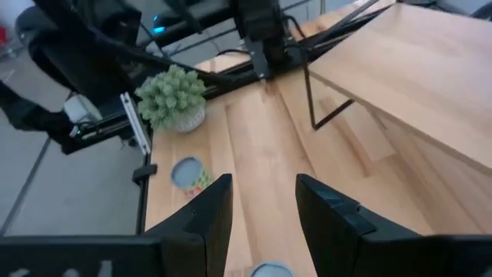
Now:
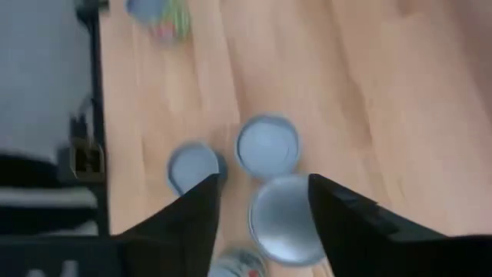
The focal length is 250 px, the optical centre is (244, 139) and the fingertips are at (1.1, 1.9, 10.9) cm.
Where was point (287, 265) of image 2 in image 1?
out of view
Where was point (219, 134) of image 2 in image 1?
[236, 274]
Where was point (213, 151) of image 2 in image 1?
out of view
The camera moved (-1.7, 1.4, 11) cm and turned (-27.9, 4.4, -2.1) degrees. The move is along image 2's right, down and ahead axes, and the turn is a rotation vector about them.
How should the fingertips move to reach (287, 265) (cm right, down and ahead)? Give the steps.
Match in image 1: out of view, so can't triangulate
Depth by eye ≈ 18.1 cm
Right of the camera = (x − centre x) × depth / focal length = (287 − 244) × 18.1 / 250 = 3.1 cm
Down from the camera = (y − centre y) × depth / focal length = (265 − 139) × 18.1 / 250 = 9.1 cm
Offset = (right, down, depth) − fingertips = (3.1, 9.1, 18.1) − (1.1, 1.9, 10.9) = (2.0, 7.2, 7.2) cm
If I closed now, would that point be between the fingertips? no
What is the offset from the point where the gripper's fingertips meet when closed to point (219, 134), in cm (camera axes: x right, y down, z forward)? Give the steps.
Match in image 1: (236, 274)
Lens distortion: small
Without the rotation = (236, 274) rotated by (27.9, -4.4, 2.1) degrees = (216, 141)
Shift in y = 141 − 134 = 7 px, too small to triangulate
Depth by eye ≈ 31.3 cm
Right of the camera = (x − centre x) × depth / focal length = (219 − 244) × 31.3 / 250 = -3.1 cm
Down from the camera = (y − centre y) × depth / focal length = (134 − 139) × 31.3 / 250 = -0.6 cm
Offset = (right, down, depth) − fingertips = (-3.1, -0.6, 31.3) − (1.1, 1.9, 10.9) = (-4.2, -2.5, 20.4) cm
If I closed now, would that point be between the fingertips? no
